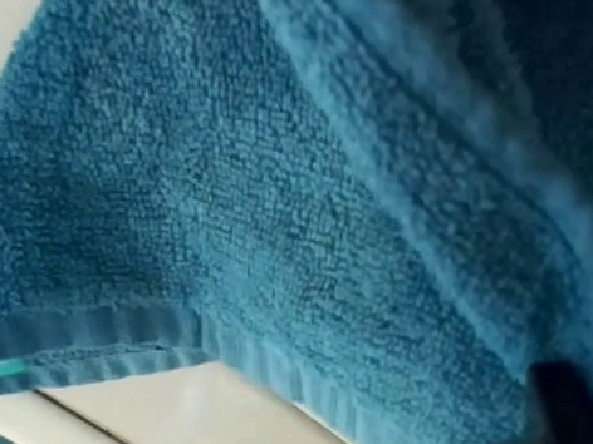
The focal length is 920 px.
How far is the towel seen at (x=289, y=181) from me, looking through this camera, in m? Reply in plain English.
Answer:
The depth of the towel seen at (x=289, y=181) is 0.203 metres.
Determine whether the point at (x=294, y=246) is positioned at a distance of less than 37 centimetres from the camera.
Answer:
yes
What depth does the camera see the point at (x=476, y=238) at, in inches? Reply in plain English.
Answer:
The point at (x=476, y=238) appears at a camera distance of 6.3 inches.
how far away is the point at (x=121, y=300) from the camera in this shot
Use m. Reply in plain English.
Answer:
Relative to the camera, the point at (x=121, y=300) sits at a depth of 0.231 metres.
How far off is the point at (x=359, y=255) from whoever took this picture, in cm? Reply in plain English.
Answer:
The point at (x=359, y=255) is at a depth of 20.8 centimetres.
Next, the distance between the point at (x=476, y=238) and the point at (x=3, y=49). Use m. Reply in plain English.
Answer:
Straight-line distance, the point at (x=476, y=238) to the point at (x=3, y=49): 0.134 metres.
